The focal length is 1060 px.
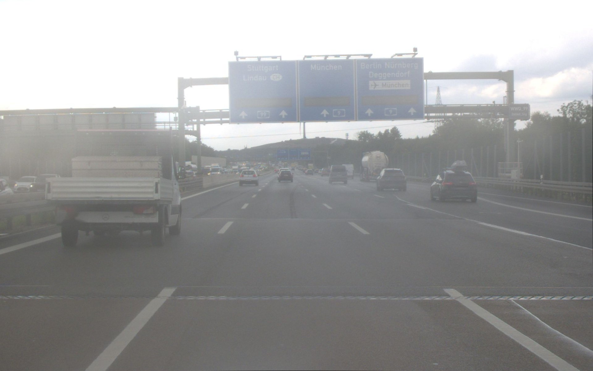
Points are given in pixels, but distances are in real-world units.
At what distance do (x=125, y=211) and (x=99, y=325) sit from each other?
10645 millimetres

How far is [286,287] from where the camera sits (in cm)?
1314

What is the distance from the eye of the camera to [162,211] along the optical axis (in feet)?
62.0

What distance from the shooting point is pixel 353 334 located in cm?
943

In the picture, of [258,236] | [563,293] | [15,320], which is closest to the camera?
[15,320]

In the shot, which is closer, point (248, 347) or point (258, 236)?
point (248, 347)

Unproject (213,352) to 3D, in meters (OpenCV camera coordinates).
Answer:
(-0.65, 1.37, 8.53)

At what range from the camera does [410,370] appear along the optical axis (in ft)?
25.3

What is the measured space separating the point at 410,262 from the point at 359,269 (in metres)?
1.43

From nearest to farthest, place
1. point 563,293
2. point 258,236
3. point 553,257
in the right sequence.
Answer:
point 563,293 < point 553,257 < point 258,236

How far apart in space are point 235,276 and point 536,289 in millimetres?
4065

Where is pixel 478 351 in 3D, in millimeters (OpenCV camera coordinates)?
(1511, 1386, 8710)

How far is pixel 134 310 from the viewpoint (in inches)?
436

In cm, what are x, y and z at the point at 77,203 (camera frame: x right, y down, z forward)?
(-369, 36, 1797)

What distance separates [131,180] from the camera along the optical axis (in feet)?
58.4

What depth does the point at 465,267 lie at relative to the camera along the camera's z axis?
1610 centimetres

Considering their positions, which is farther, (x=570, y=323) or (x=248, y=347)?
(x=570, y=323)

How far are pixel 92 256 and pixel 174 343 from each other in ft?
31.1

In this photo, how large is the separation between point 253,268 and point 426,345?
7205 millimetres

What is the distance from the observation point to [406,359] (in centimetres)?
824

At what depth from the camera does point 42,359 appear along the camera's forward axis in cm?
812

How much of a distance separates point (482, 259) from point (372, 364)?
390 inches

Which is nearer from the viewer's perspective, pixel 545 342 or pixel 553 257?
pixel 545 342
